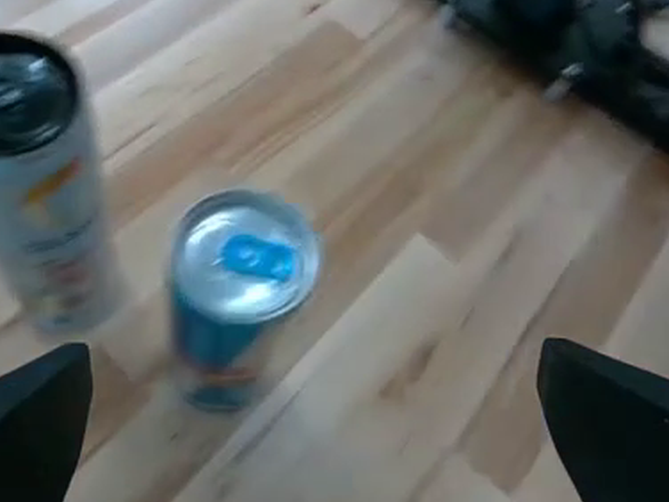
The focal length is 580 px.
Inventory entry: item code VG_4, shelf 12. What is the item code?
VG_4

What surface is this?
A light wood-plank surface.

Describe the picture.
Two drink cans, one taller and whitish and one shorter and blue with a blue tab, stand on a wood-plank surface near a black object, with dark gripper fingers at the lower edges.

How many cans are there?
There are two cans.

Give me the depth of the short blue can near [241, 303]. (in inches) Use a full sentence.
From the viewpoint of this photo, the short blue can near [241, 303] is 7.6 inches away.

